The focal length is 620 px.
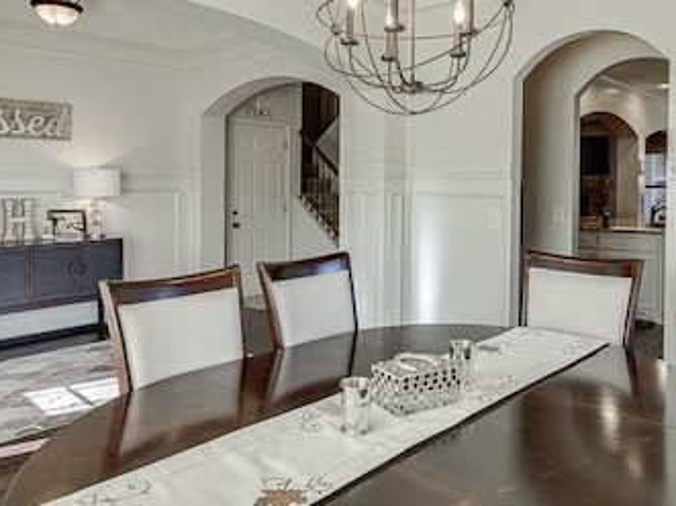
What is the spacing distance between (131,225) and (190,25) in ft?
6.49

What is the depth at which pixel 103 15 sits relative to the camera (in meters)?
4.67

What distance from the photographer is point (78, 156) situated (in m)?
5.38

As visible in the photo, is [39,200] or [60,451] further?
[39,200]

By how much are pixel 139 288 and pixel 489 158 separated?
2628mm

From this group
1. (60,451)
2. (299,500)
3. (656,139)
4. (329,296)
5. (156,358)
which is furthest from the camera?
(656,139)

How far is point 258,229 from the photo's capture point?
713cm

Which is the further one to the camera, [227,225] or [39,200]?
[227,225]

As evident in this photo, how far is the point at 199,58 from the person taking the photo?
5841 millimetres

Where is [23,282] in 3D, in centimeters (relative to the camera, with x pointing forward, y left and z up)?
(469, 234, -20)

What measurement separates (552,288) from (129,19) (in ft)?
12.8

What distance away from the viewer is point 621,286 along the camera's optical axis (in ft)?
8.18

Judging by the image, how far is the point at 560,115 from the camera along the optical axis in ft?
15.0

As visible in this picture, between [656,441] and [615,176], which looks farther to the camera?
[615,176]

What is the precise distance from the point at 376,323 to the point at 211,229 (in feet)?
7.98

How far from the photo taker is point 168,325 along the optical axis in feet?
6.88

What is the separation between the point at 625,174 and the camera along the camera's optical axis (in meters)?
8.95

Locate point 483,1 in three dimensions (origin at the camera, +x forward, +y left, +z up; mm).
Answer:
(3878, -954, 1664)

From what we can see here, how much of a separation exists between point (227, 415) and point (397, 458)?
49 cm

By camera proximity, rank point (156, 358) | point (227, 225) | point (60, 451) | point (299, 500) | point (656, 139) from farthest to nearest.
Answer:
point (656, 139) → point (227, 225) → point (156, 358) → point (60, 451) → point (299, 500)

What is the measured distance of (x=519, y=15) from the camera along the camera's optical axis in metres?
3.71

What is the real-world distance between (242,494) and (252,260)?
5897mm

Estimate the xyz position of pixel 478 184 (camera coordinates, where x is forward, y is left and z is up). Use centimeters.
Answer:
(405, -94, 47)
